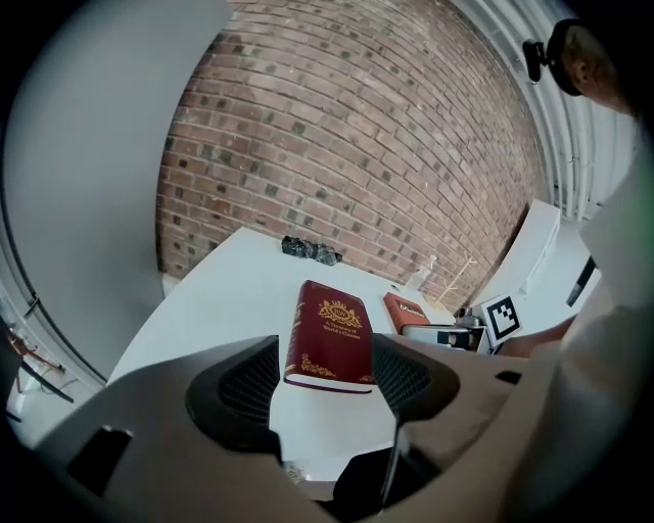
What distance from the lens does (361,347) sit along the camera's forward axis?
249mm

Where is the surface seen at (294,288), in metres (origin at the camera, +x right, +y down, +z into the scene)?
(-0.079, 0.068, 0.387)

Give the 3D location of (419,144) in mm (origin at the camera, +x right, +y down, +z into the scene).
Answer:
(382, -482, 482)

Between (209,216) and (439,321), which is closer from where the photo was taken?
(209,216)

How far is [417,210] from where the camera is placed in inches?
24.63

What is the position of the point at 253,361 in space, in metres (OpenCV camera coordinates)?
(-0.035, 0.048, 0.063)

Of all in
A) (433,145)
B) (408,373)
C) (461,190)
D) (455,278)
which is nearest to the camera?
(408,373)

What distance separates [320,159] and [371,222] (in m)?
0.318

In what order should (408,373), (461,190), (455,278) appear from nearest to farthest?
1. (408,373)
2. (461,190)
3. (455,278)

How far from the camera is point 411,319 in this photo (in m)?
0.440

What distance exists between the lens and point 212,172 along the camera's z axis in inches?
17.05

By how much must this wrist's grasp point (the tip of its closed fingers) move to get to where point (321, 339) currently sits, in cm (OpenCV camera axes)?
(-1.5, 7.1, 12.2)

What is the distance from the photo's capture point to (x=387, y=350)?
7.2cm

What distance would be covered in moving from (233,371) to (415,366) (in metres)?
0.073

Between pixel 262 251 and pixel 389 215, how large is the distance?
52.8 centimetres

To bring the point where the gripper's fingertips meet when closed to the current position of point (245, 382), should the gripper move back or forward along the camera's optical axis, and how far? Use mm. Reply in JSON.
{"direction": "back", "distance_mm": 55}

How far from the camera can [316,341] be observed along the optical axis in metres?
0.224

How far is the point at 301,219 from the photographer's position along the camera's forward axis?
577 millimetres

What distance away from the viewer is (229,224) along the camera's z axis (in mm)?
536

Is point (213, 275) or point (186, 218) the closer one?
point (213, 275)

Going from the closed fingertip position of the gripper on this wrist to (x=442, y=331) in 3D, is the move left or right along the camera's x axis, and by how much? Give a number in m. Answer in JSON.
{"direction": "right", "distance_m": 0.165}

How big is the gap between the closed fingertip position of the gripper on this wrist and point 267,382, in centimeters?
5.8

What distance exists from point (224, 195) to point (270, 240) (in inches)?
9.63

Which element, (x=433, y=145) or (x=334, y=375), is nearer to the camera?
(x=334, y=375)

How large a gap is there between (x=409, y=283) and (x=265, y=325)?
0.748 meters

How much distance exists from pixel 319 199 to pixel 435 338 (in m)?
0.537

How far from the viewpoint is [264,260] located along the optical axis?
428 mm
